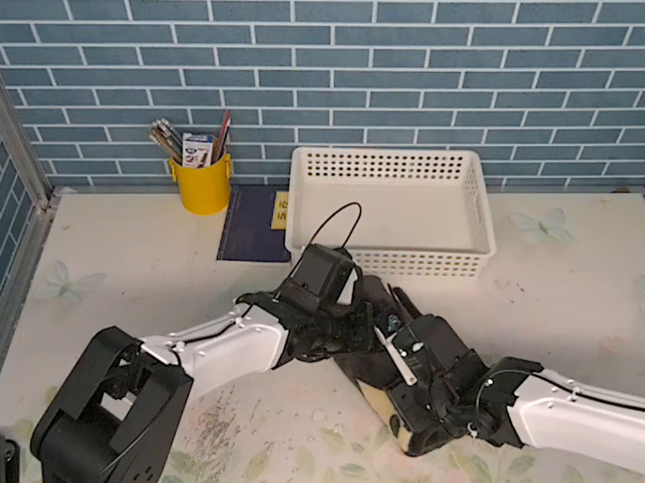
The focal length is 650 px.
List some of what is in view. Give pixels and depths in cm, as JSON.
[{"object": "bundle of pencils", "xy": [161, 131], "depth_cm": 107.4}, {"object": "yellow metal pencil bucket", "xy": [204, 190], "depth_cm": 116.5}, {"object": "dark blue book", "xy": [251, 205], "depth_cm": 119.7}, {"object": "red pencil", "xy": [226, 122], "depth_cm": 112.8}, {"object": "white blue pencil box", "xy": [198, 149], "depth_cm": 107.0}]
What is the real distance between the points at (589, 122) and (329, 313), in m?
0.65
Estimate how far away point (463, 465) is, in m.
0.90
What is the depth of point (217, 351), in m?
0.60
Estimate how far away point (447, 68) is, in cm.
106.3
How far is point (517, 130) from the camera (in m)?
1.16
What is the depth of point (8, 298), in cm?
113.3
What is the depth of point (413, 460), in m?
0.89
